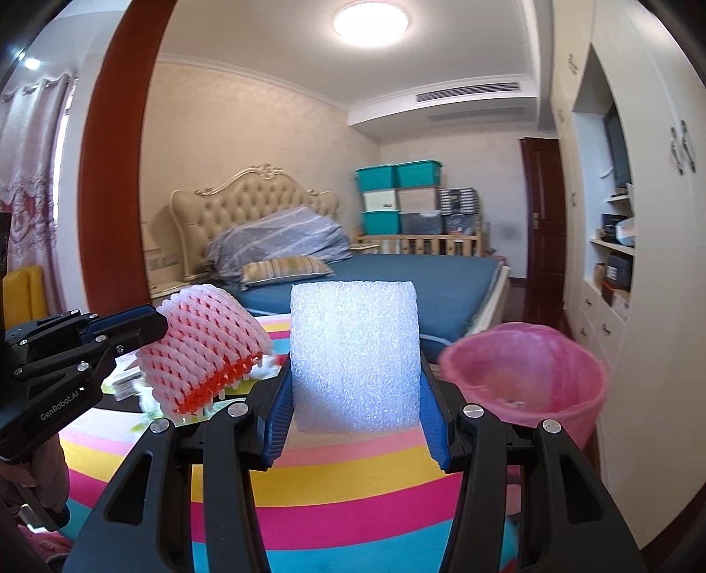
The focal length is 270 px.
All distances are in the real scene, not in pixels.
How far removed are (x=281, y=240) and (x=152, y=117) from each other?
167.1 centimetres

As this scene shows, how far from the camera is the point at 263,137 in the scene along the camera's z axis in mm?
2434

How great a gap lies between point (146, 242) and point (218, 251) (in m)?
0.641

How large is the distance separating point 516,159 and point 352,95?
2519 millimetres

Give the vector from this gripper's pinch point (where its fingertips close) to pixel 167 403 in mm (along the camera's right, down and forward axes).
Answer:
(-120, 34, 1)

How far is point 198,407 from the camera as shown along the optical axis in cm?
13.7

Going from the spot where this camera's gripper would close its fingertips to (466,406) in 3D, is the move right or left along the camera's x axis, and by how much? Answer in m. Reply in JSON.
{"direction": "right", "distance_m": 0.034}

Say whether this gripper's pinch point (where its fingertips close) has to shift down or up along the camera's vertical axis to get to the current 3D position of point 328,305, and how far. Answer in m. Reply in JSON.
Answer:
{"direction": "up", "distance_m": 0.030}

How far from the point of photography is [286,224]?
216.1cm

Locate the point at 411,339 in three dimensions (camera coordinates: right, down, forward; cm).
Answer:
(2.3, 2.0, 11.2)

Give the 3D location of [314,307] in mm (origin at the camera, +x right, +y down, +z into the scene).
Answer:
(-18, 7, 116)

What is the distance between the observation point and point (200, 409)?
0.139m

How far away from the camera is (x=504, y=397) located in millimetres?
392

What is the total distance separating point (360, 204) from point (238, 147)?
2.081 meters

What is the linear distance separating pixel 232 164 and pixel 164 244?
3.291 ft

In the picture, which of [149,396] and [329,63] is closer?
[149,396]

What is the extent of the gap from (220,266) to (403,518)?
1955 mm

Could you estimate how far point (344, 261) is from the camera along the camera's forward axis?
7.647 ft

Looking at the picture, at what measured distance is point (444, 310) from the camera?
973mm

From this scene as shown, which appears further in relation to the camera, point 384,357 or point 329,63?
point 329,63

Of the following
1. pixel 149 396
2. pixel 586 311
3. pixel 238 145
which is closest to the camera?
pixel 149 396

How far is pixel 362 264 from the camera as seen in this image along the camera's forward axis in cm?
207.1

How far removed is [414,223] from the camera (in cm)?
341.8

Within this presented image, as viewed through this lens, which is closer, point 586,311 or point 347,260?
point 586,311

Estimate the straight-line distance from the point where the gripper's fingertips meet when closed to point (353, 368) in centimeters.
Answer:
2.1

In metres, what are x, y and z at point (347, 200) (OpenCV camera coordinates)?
(-0.112, -1.264, 3.650)

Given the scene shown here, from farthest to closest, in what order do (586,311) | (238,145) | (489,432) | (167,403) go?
(238,145) → (586,311) → (167,403) → (489,432)
